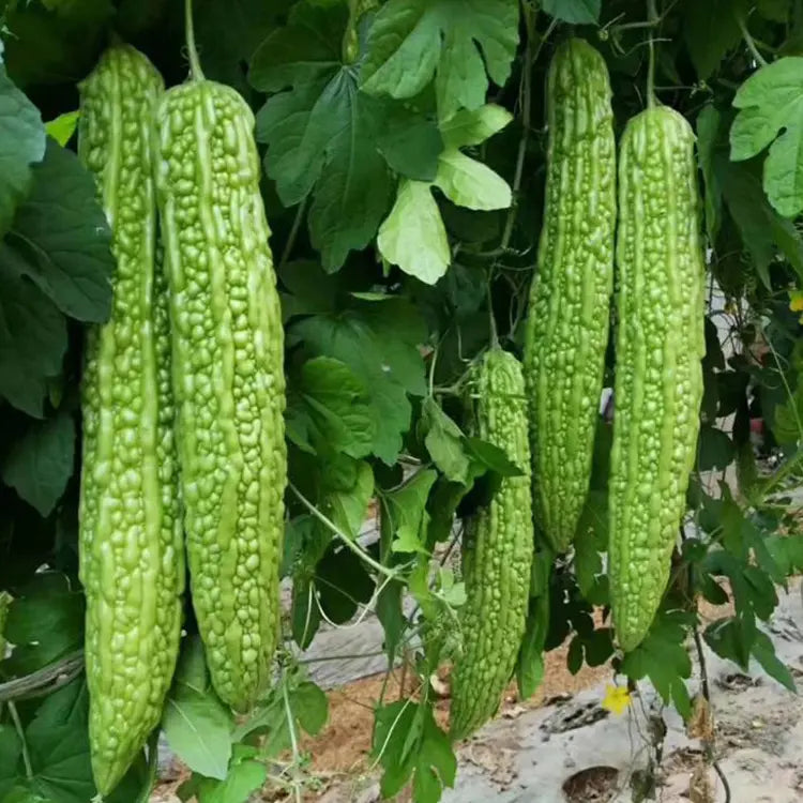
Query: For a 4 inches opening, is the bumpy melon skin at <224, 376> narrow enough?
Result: Yes.
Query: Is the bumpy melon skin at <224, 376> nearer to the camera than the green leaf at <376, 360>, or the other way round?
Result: bumpy melon skin
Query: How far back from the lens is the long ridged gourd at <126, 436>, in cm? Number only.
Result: 72.4
